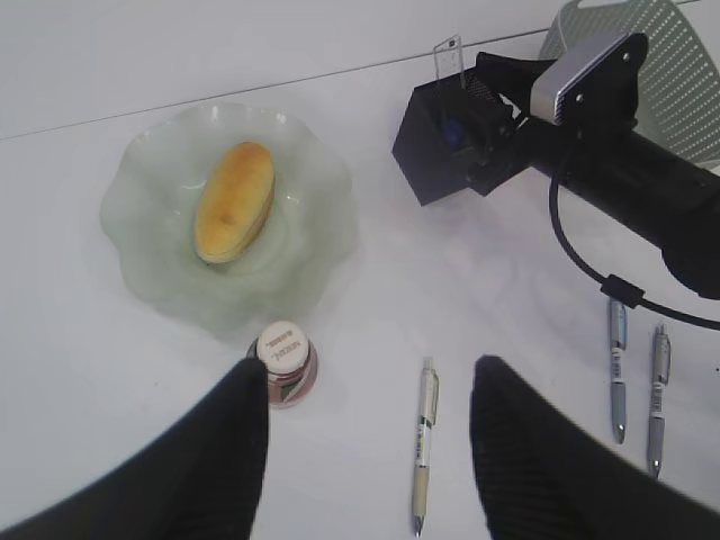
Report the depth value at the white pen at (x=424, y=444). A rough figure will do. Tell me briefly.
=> From the viewpoint of this photo, the white pen at (x=424, y=444) is 49 cm away.
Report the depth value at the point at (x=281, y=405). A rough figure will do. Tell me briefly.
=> From the viewpoint of this photo, the point at (x=281, y=405) is 47 cm away.
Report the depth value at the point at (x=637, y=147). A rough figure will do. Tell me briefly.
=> From the viewpoint of this photo, the point at (x=637, y=147) is 36 cm away.
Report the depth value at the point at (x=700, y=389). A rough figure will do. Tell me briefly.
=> From the viewpoint of this photo, the point at (x=700, y=389) is 55 cm away.
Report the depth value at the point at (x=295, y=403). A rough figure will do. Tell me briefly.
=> From the viewpoint of this photo, the point at (x=295, y=403) is 46 cm away.
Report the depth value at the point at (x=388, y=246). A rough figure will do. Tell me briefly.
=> From the viewpoint of this photo, the point at (x=388, y=246) is 55 cm away.
